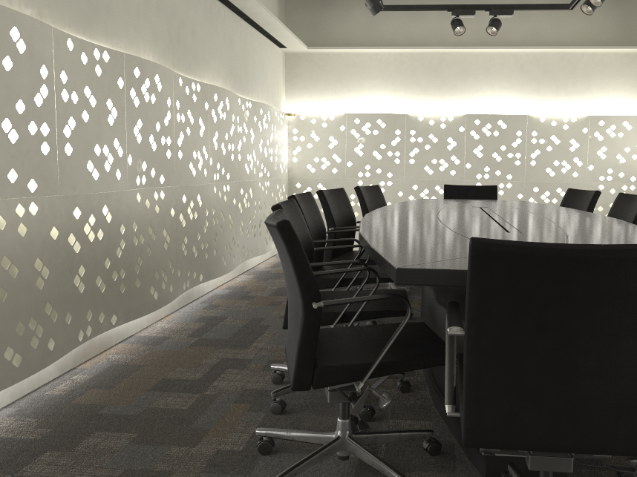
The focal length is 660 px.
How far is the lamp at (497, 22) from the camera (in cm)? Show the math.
Opposite edges: (511, 8), (489, 35)
Actual span ≈ 26.1 cm
Span in pixels = sqrt((511 - 489)^2 + (35 - 8)^2) = 35 px
Depth = focal length * actual span / span in pixels = 660 * 26.1 / 35 = 492.2 cm
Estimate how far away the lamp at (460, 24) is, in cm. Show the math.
Opposite edges: (460, 9), (460, 36)
Actual span ≈ 20.4 cm
Span in pixels = 36 - 9 = 27 px
Depth = focal length * actual span / span in pixels = 660 * 20.4 / 27 = 498.7 cm
